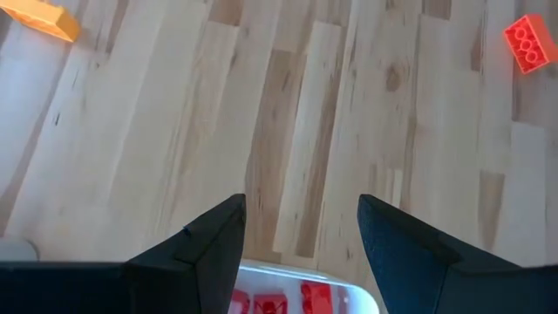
[INFO] range to the yellow-orange block at (x=47, y=17) from gripper tips: 13.9 inches.
[INFO] in-plane offset from the gripper axis to the red block at (x=316, y=290): 1.0 inches right and 6.4 inches down.
[INFO] TCP to the red block at (x=316, y=290) along tool axis: 4.8 inches.
